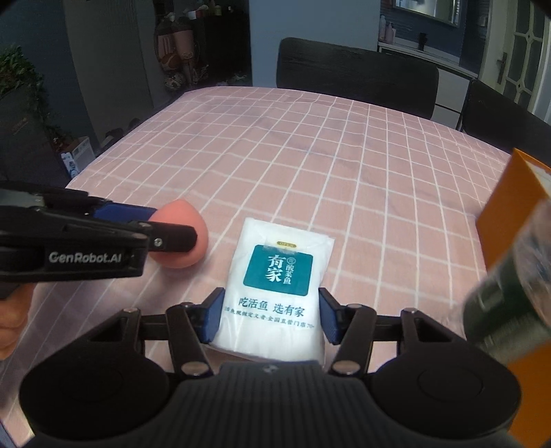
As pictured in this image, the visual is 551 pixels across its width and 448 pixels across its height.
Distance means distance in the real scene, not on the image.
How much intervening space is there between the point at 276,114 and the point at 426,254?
0.36 meters

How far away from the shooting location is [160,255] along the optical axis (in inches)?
6.72

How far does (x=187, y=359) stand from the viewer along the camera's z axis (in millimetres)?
60

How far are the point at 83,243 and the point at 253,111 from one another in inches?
17.97

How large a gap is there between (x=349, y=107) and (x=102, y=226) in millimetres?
524

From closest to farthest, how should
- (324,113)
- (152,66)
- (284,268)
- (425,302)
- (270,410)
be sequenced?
(270,410) → (284,268) → (425,302) → (324,113) → (152,66)

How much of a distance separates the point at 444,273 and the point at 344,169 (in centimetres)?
18.6

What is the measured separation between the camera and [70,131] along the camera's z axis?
150.4 centimetres

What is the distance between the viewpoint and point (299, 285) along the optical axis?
0.14 metres

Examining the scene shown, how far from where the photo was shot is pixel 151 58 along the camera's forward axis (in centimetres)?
202.1

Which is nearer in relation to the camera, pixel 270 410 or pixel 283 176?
pixel 270 410

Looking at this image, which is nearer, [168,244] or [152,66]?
[168,244]

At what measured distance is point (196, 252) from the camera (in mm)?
183

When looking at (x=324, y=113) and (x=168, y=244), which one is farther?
(x=324, y=113)

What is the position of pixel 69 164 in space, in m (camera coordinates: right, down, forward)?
(-1.364, -0.468, 1.288)

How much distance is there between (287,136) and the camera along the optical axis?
0.39m

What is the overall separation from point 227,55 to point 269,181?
3.28 metres

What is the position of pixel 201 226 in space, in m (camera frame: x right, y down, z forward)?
(-0.053, -0.005, 0.187)

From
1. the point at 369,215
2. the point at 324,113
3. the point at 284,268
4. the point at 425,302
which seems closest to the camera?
the point at 284,268

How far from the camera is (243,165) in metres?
0.34

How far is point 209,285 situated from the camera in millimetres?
218

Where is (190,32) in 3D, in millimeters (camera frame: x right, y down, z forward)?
(-899, -2205, 2080)

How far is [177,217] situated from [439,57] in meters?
2.52
